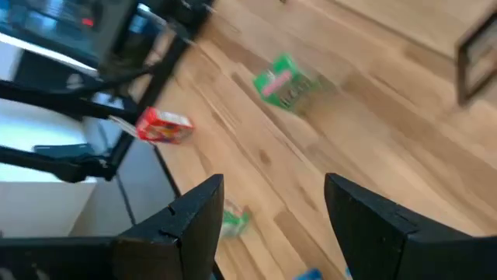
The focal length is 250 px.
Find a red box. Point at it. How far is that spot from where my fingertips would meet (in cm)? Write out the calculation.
Where the fingertips would meet: at (277, 183), depth ~ 10.9 cm
Red box: at (163, 127), depth ~ 61.6 cm
Forward = object depth - fingertip depth = 61.6 - 10.9 = 50.7 cm
Right of the fingertips ~ -23.0 cm
Down from the fingertips ~ -5.2 cm
Straight-line distance = sqrt(forward**2 + right**2 + down**2) = sqrt(50.7**2 + (-23.0)**2 + (-5.2)**2) = 55.9 cm
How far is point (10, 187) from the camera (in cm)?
260.7
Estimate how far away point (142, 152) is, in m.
0.824
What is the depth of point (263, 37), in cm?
57.1
